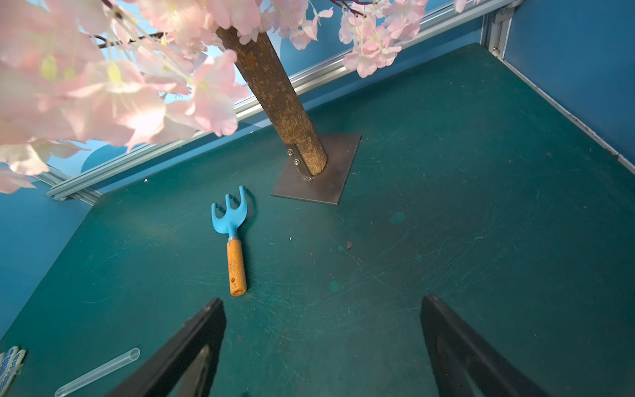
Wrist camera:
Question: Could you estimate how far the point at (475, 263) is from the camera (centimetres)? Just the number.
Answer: 24.1

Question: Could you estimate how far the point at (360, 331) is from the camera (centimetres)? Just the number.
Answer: 24.5

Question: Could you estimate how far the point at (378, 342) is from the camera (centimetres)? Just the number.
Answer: 23.4

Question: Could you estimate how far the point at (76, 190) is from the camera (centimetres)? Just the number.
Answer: 65.5

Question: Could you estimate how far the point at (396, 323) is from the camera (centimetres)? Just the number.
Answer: 23.7

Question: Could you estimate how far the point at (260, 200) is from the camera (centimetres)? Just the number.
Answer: 42.4

